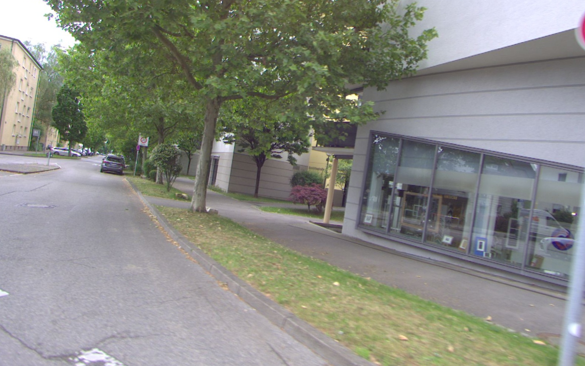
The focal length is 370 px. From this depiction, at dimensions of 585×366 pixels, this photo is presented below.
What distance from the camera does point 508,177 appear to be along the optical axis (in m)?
9.09

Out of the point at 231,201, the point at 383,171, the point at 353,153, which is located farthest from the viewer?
the point at 231,201

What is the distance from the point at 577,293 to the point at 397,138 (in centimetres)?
585

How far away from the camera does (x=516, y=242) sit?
11442 mm

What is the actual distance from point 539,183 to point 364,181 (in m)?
5.16

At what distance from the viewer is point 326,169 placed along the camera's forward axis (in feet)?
75.2

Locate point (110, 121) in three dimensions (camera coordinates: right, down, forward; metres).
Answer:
(-17.97, -5.81, 36.12)

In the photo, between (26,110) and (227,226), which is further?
(26,110)

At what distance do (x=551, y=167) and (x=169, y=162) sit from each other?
15979mm

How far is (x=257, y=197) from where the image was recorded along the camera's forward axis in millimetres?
26198

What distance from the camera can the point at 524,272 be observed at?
8562 millimetres

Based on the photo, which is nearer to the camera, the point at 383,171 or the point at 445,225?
the point at 383,171

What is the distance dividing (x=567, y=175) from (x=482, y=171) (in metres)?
1.76

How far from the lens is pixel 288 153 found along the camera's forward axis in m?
30.2

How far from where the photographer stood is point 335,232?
46.1 ft

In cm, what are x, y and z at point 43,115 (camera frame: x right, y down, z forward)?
(-4534, -1181, 6661)

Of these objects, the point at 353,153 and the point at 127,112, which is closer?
the point at 353,153

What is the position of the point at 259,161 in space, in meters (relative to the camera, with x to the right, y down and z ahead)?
(-2.28, -1.43, 25.65)

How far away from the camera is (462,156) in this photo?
1022 centimetres

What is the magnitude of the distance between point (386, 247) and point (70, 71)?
18.8 m

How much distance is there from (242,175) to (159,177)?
739 cm

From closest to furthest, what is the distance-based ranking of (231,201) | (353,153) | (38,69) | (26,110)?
(353,153)
(231,201)
(26,110)
(38,69)

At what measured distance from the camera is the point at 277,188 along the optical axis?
30.0m
